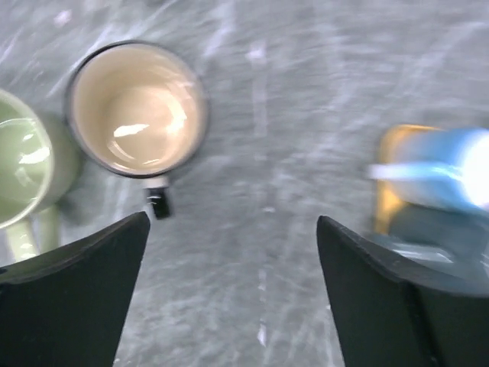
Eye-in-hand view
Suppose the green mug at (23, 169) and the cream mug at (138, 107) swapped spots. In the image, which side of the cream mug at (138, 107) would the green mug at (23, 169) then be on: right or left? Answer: right
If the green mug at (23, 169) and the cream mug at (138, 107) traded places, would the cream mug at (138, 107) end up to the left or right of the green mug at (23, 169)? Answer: left
